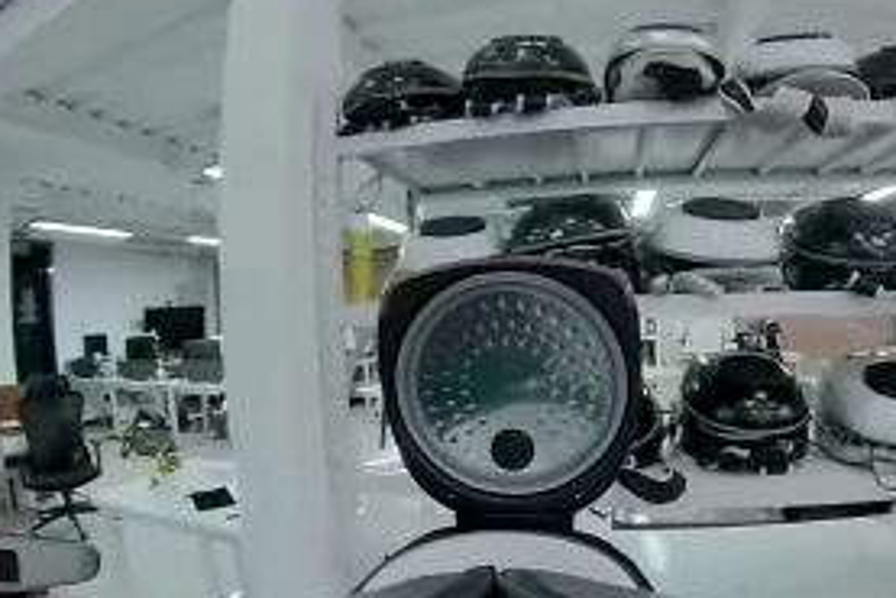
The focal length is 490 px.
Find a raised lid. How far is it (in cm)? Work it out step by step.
Pixel: (506, 386)
Endpoints: (383, 392), (642, 392)
Apparent size = 642 - 383 = 259 px
True size ≈ 26.6 cm
Depth = focal length × true size / apparent size = 490 × 26.6 / 259 = 50.3 cm
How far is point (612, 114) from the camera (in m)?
1.01
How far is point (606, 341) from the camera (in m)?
0.47
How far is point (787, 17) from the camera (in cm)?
204.5
